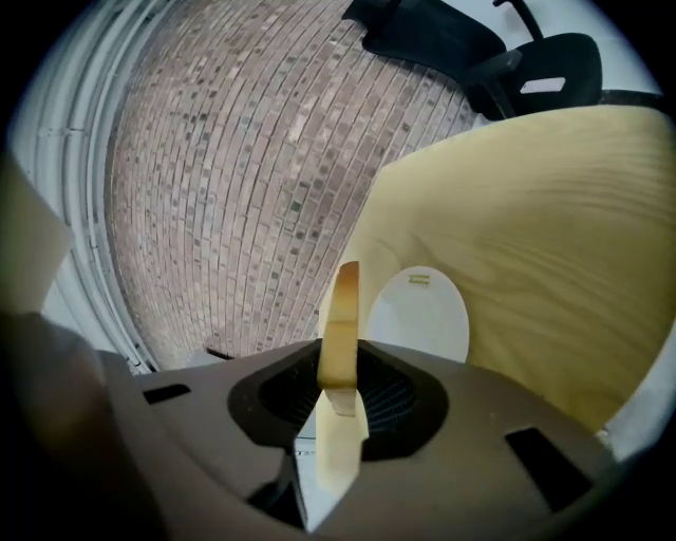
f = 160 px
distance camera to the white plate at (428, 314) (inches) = 5.9
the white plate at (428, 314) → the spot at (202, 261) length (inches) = 43.8
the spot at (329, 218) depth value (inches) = 29.3
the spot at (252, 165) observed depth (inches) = 23.6
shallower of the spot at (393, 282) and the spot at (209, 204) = spot at (393, 282)
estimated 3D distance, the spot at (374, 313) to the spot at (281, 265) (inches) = 27.8
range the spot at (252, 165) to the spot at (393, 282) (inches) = 30.4
